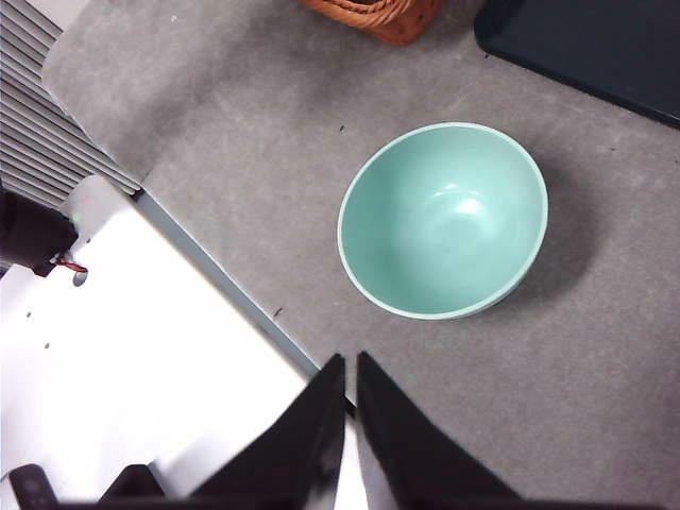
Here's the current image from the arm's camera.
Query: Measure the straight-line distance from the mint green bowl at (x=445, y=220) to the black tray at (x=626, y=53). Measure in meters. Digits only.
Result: 0.156
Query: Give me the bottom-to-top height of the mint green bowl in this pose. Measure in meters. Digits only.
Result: 0.049
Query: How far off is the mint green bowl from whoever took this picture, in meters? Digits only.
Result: 0.325
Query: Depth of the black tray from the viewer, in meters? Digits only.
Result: 0.310
